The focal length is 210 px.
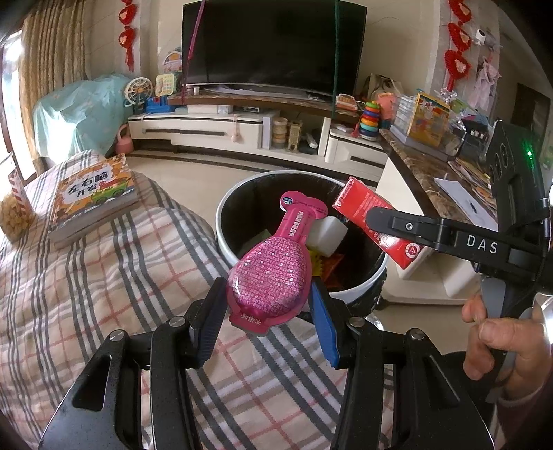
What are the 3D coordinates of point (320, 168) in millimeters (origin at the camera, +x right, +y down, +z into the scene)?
(345, -377, 1290)

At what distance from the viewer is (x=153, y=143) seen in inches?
57.01

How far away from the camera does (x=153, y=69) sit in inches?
51.73

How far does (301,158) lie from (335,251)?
108.4 centimetres

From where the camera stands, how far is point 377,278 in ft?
0.639

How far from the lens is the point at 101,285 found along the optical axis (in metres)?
0.167

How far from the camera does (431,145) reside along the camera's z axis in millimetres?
651

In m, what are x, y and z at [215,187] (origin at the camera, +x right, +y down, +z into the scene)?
(-0.293, -0.234, 1.186)

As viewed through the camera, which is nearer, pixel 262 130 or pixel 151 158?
pixel 262 130

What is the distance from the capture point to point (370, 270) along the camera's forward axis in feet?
0.733

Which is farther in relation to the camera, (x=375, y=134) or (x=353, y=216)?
(x=375, y=134)

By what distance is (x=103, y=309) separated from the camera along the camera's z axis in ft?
0.494

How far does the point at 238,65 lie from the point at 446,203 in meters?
1.389

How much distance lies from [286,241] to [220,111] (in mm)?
1383

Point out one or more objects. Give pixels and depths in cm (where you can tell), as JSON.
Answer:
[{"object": "round bin", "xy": [227, 204], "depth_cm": 24.7}, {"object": "pink pouch", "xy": [274, 270], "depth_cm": 11.1}, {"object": "carton", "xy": [366, 211], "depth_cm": 15.9}, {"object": "white block", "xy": [328, 235], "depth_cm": 27.0}, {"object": "white cabinet", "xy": [408, 207], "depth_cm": 66.9}, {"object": "snack bag", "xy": [13, 207]}]

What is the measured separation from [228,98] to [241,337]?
4.395 feet

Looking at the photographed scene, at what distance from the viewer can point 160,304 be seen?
168mm
